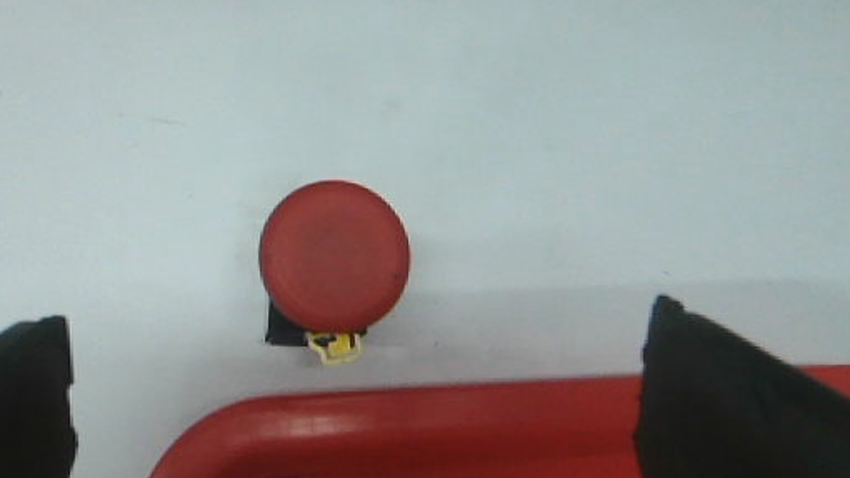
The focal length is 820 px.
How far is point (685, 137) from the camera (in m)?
0.319
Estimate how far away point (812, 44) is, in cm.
34.1
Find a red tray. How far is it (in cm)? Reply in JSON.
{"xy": [455, 405], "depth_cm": 24.5}
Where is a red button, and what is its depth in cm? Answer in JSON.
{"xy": [334, 255], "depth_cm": 20.9}
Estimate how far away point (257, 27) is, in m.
0.305
